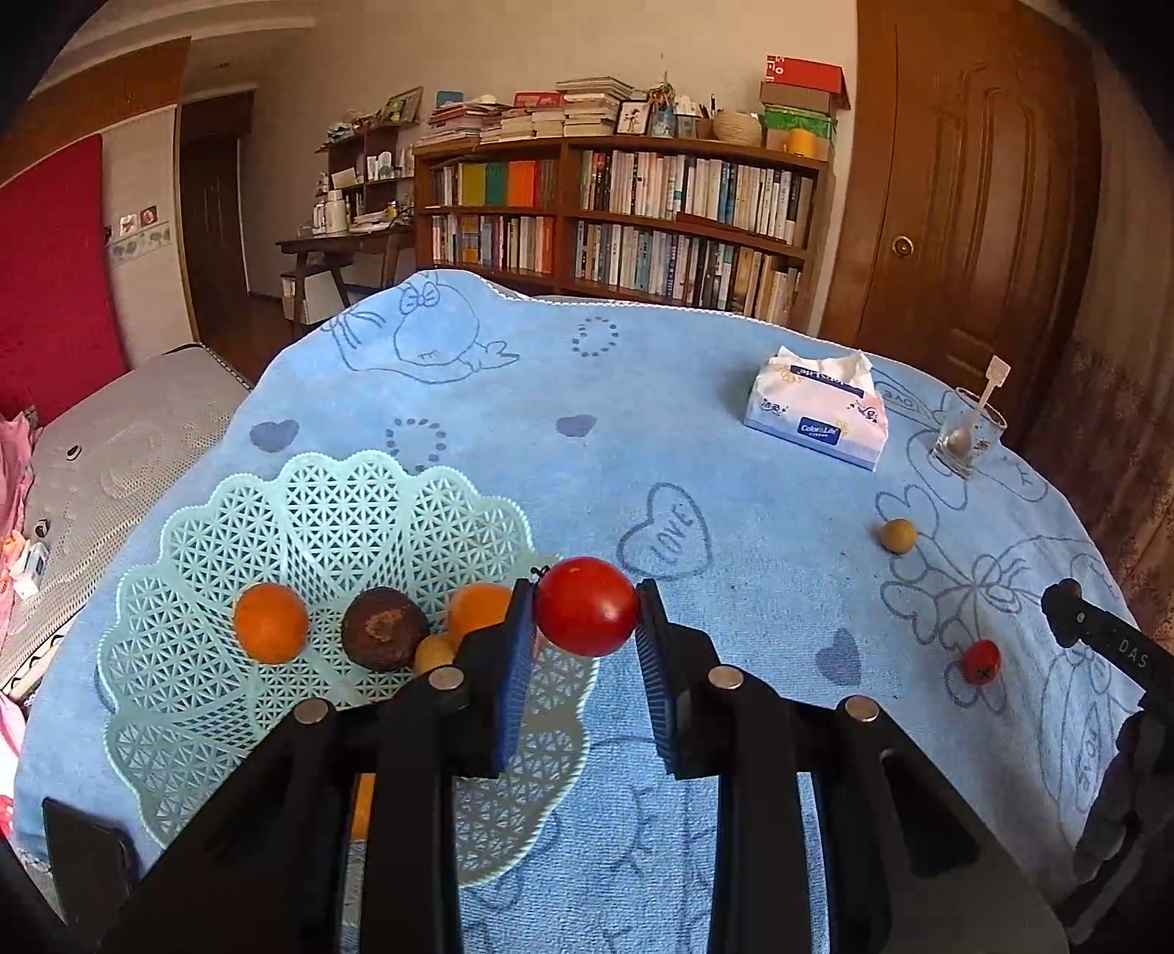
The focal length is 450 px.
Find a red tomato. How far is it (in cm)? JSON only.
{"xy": [585, 606], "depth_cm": 10.8}
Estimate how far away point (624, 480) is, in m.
0.306
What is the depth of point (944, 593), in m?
0.236
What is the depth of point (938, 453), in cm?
36.9
